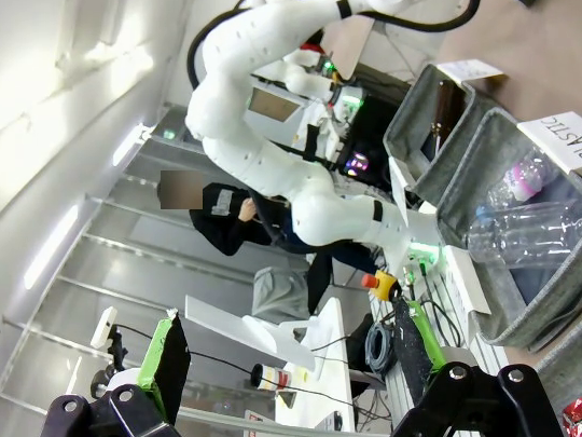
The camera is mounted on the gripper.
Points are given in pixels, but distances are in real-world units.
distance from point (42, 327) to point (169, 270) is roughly 1.20 meters
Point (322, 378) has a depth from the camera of 1.10 meters.
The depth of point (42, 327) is 2.42 meters.
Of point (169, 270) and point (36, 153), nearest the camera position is point (36, 153).
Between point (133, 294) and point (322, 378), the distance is 2.31 meters.
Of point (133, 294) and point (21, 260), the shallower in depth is point (21, 260).
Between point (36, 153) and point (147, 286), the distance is 1.39 meters.
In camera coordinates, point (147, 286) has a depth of 3.06 meters.
